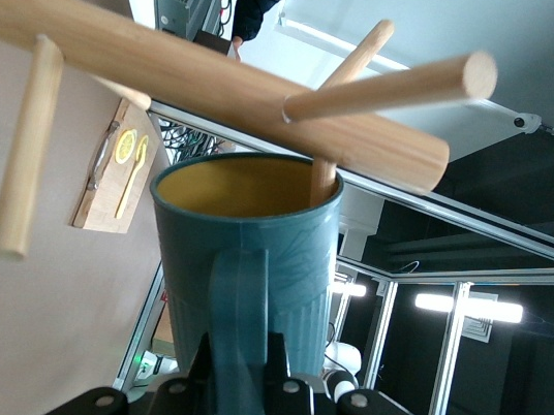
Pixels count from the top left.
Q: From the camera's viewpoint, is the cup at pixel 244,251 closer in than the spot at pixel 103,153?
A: yep
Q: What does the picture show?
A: A robot gripper's wrist view shows a blue-green mug with a yellow inside near a wooden rack with pegs, with a wooden board holding a few items and a metal frame behind.
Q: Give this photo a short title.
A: Gripper at a Wooden Mug Rack
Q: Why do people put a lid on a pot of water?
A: A lid traps heat and steam, so the water boils faster.
